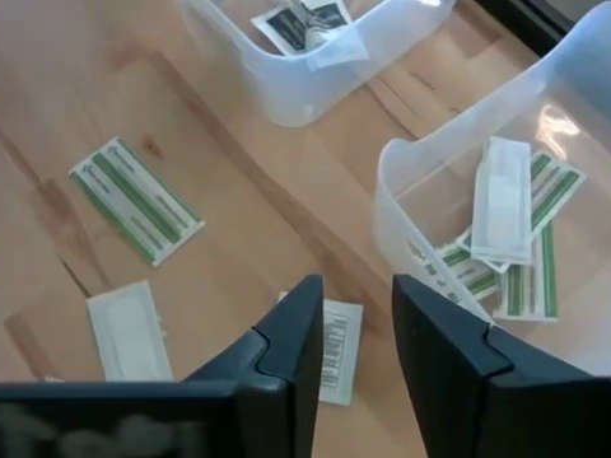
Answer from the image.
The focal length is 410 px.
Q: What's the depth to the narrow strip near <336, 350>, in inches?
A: Maybe 9.4 in.
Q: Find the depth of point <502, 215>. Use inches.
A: Around 10.0 in.
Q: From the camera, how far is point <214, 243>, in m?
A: Point <214, 243> sits about 0.260 m away.
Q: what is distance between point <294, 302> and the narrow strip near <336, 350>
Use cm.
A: It comes to 16.3 cm.
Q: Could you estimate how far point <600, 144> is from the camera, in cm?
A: I'd say 28.5 cm.
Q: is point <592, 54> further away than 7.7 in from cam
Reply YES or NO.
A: YES
